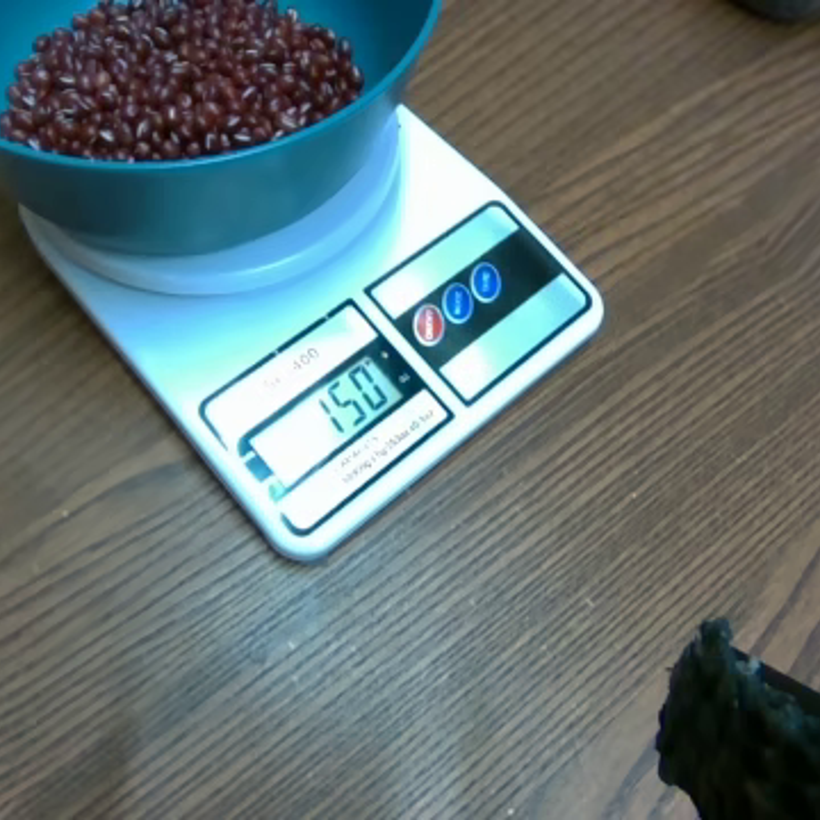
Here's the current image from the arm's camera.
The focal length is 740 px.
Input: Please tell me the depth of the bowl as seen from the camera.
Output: 20 centimeters
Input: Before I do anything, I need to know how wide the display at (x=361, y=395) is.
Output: 2 centimeters
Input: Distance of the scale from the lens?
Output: 25 centimeters
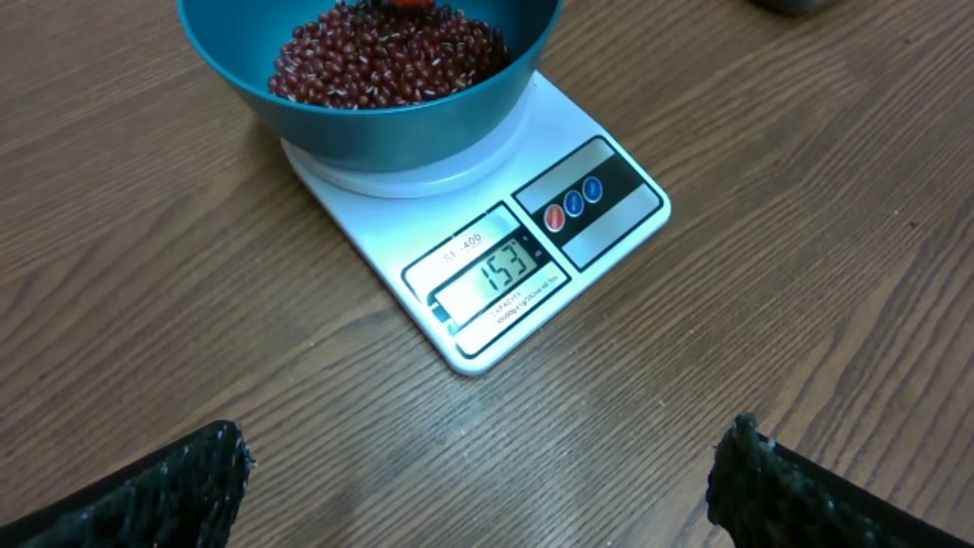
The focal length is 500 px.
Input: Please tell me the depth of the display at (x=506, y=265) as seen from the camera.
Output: 25 centimeters
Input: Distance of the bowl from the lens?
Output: 20 centimeters
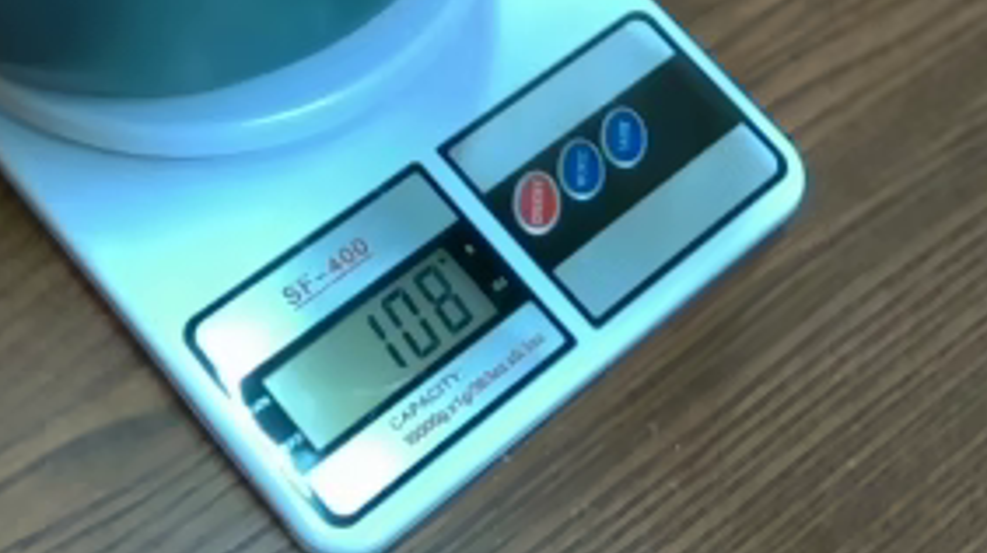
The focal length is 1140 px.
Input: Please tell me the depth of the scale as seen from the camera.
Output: 25 centimeters
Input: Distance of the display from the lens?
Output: 25 centimeters
